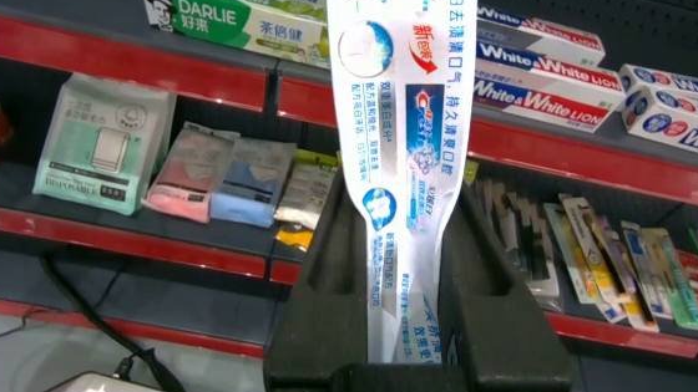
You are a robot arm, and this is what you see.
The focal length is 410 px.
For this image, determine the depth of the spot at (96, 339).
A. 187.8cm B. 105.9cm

B.

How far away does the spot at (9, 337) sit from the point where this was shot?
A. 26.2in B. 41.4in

B.

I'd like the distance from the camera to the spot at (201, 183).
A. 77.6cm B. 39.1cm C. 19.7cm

A.

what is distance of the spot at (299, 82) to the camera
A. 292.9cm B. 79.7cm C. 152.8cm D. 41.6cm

D.

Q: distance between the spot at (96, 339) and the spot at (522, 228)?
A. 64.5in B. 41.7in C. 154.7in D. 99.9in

B.

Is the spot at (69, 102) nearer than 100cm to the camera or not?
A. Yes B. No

A.

